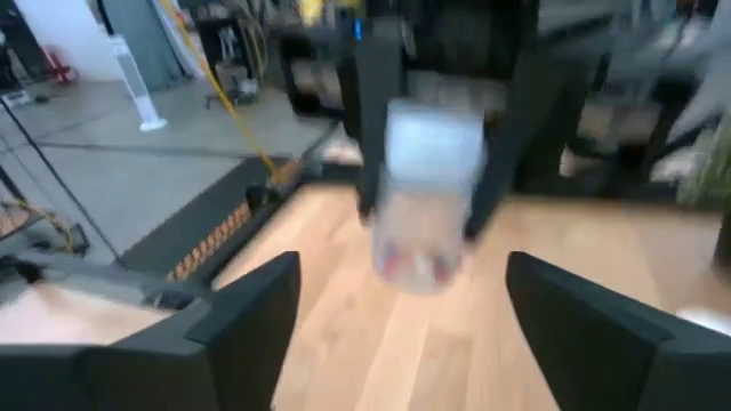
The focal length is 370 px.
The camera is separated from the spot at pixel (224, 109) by 431.1 cm.
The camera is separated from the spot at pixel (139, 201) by 261.7 cm.
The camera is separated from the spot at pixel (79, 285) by 29.8 cm.
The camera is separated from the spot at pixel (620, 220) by 51.3 cm.
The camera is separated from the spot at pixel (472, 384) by 34.2 cm.
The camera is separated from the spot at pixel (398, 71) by 15.5 cm.
